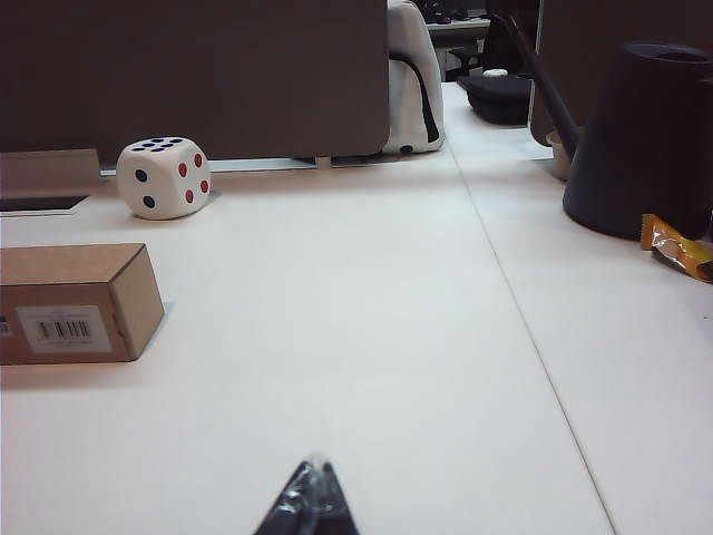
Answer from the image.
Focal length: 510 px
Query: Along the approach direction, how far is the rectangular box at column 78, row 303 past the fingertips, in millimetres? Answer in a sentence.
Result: The axial distance from the jaws to the rectangular box at column 78, row 303 is 222mm.
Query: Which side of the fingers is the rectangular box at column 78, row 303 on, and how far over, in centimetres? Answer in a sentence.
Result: The side offset from the fingertips to the rectangular box at column 78, row 303 works out to 19.4cm to the left.
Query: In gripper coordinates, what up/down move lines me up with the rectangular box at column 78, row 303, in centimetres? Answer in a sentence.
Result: In the gripper's own frame, the vertical correction needed to align with the rectangular box at column 78, row 303 is 12.6cm down.
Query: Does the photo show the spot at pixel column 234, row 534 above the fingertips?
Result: No.
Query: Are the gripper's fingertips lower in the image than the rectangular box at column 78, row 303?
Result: Yes.
